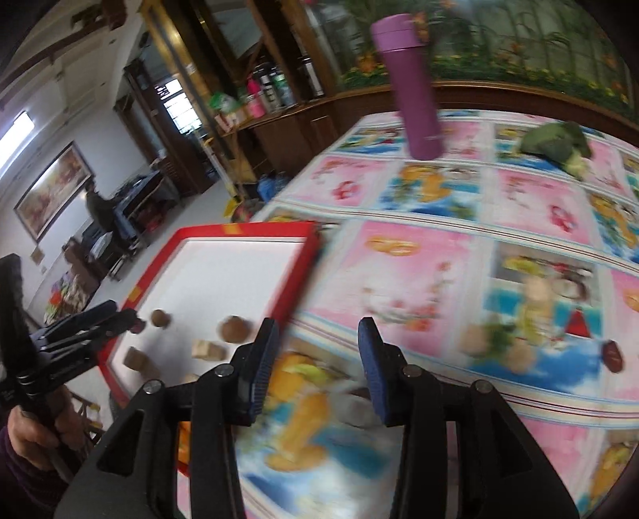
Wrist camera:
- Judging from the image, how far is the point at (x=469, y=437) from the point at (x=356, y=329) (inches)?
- About 5.6 inches
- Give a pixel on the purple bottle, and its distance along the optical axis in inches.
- (x=413, y=86), 9.7 inches
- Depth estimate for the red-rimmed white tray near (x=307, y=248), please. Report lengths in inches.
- About 9.5 inches
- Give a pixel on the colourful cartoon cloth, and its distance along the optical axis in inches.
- (x=439, y=248), 8.3 inches
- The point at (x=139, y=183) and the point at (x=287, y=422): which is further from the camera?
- The point at (x=139, y=183)
